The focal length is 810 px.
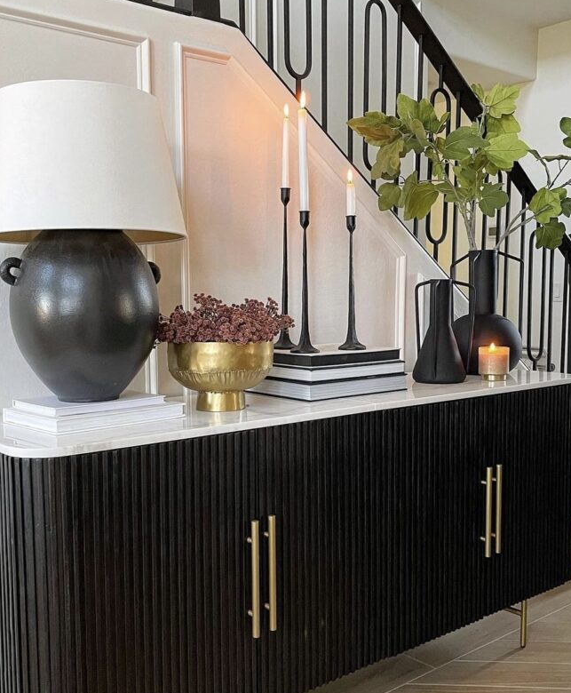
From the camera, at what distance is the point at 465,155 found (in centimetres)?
233

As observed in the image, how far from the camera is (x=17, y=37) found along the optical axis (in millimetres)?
1758

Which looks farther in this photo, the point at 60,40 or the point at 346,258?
the point at 346,258

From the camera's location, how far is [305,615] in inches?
68.3

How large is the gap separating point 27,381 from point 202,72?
881 millimetres

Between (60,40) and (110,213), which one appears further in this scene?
(60,40)

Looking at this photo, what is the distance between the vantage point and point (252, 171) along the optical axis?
2.18m

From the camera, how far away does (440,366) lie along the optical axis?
2.27 meters

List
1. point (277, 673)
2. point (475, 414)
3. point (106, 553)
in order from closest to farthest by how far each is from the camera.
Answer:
point (106, 553) → point (277, 673) → point (475, 414)

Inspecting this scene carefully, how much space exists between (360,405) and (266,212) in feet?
2.16

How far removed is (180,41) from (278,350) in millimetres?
786

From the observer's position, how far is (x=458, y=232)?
5904 millimetres

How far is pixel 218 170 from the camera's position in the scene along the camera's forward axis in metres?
2.10

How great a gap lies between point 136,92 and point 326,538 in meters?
0.99

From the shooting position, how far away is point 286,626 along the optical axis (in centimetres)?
170

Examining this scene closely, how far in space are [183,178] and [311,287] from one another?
52cm

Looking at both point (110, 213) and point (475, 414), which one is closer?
point (110, 213)

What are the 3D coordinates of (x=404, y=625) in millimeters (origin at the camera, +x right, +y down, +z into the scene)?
(292, 683, 1962)

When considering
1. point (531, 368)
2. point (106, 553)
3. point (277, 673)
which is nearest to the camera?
point (106, 553)

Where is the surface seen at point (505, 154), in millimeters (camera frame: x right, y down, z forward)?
(616, -536, 2292)

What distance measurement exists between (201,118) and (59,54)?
38 centimetres

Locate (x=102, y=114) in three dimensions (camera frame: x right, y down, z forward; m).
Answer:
(-0.33, -0.42, 1.52)

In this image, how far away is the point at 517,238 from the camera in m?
4.90
